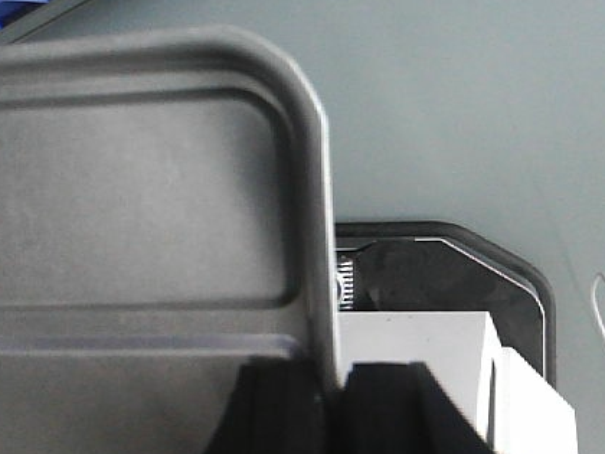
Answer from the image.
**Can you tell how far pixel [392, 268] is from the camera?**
109.6 centimetres

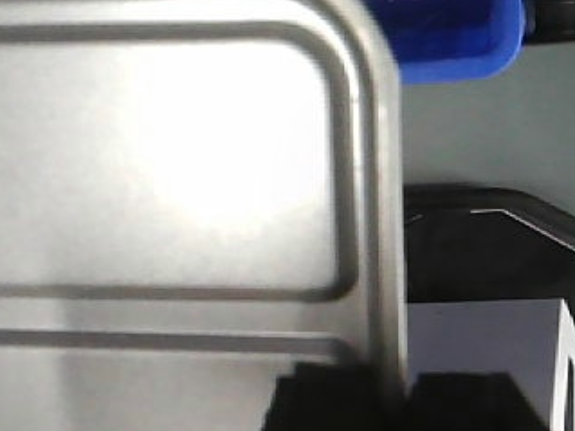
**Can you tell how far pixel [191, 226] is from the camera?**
12.4 centimetres

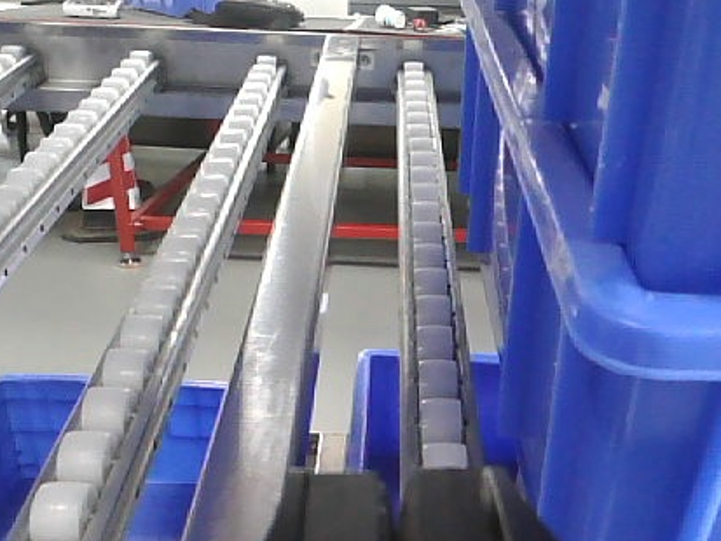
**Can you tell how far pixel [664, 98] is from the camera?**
21.6 centimetres

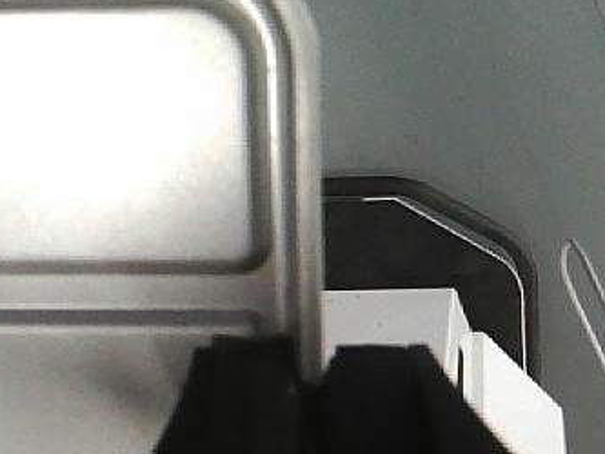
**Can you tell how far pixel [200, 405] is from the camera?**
10.1 centimetres

